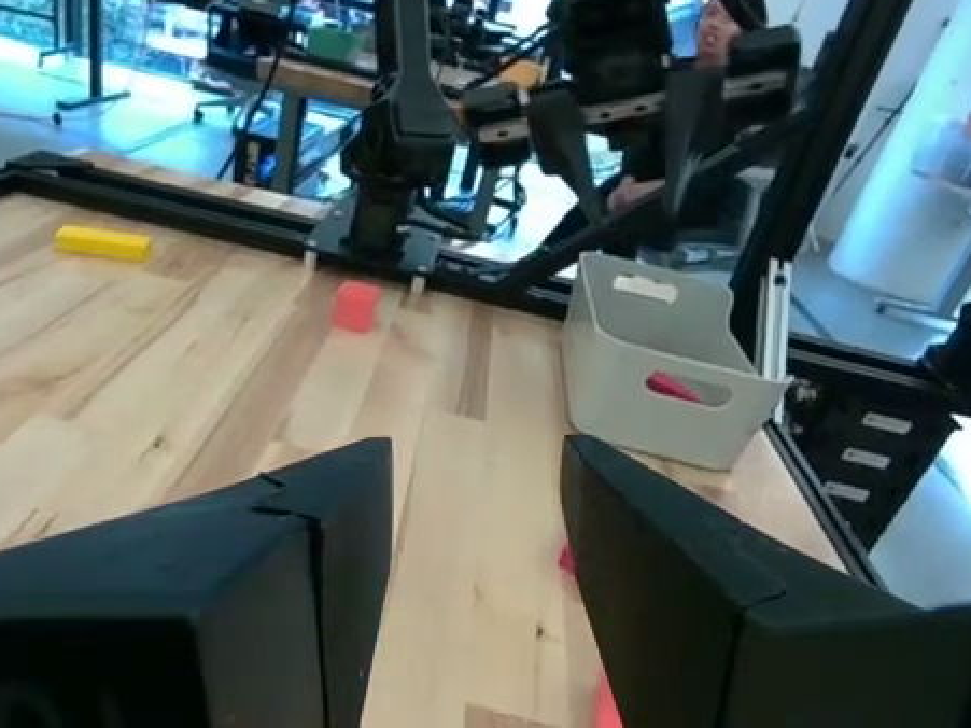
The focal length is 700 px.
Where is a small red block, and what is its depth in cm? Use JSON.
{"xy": [356, 296], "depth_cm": 58.7}
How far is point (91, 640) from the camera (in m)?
0.04
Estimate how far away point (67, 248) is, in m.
0.61
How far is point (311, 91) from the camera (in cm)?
193.6
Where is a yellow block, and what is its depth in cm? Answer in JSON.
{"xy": [93, 242], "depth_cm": 60.8}
